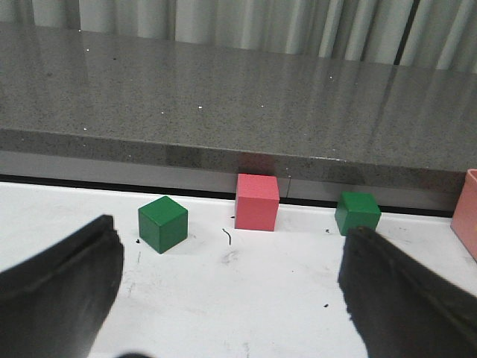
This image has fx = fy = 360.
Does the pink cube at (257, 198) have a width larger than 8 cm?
No
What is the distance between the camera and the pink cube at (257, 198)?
51.1 cm
